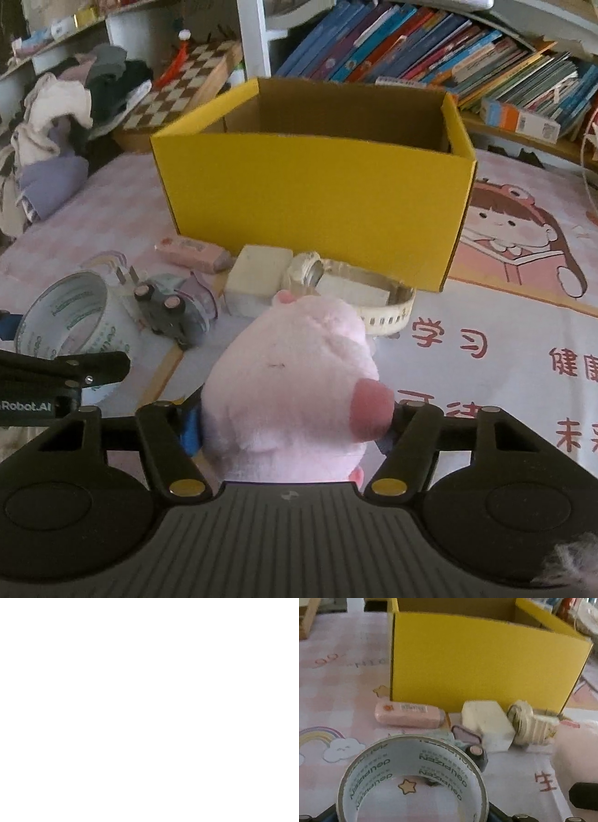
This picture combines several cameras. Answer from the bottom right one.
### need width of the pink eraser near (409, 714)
25 millimeters

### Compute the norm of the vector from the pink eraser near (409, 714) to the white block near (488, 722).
80 millimeters

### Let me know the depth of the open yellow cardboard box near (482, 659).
229 millimeters

